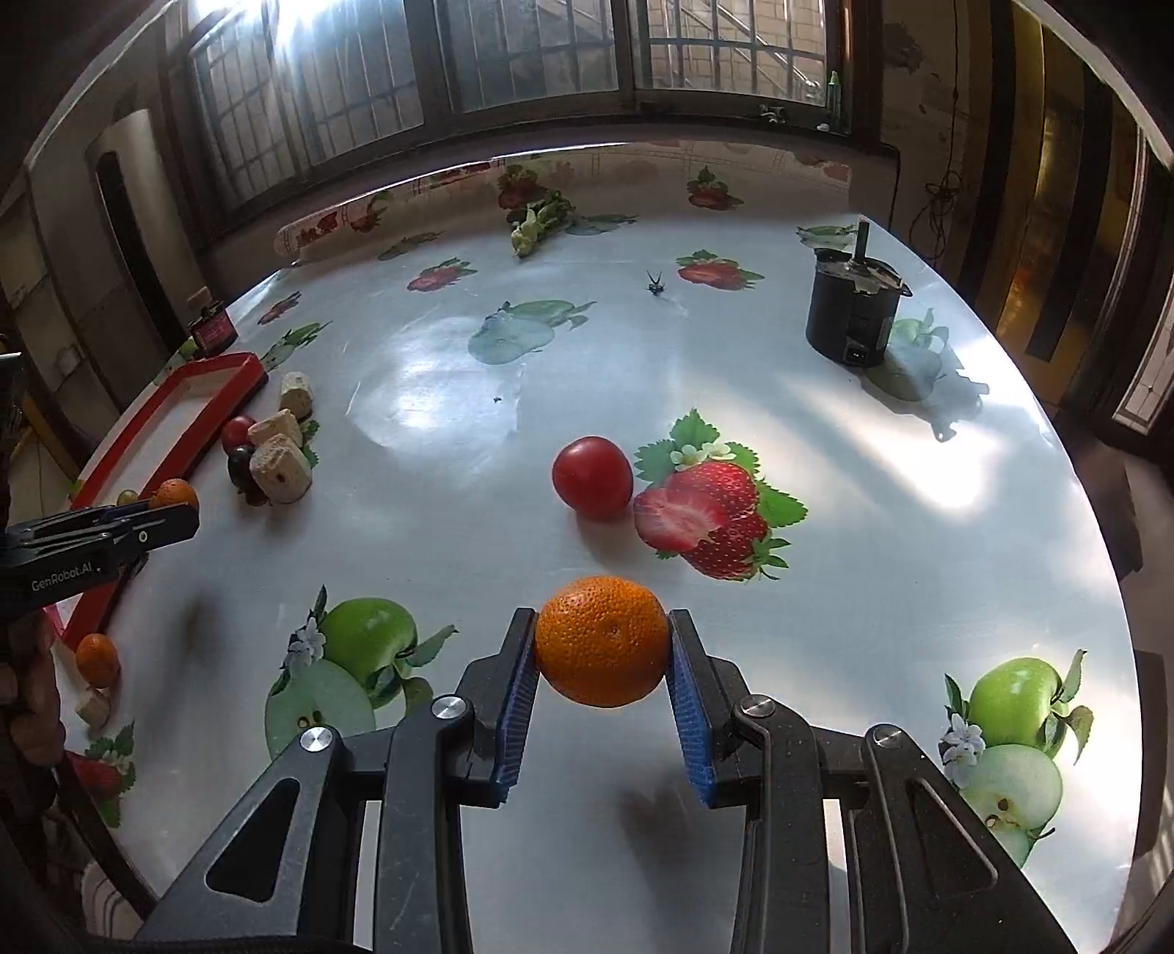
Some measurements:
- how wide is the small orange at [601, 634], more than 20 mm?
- Yes
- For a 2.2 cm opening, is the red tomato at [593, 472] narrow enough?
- No
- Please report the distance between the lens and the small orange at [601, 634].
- About 10.1 cm
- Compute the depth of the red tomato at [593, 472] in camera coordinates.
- About 17.3 cm
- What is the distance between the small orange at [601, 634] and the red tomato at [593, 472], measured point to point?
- About 8.4 cm
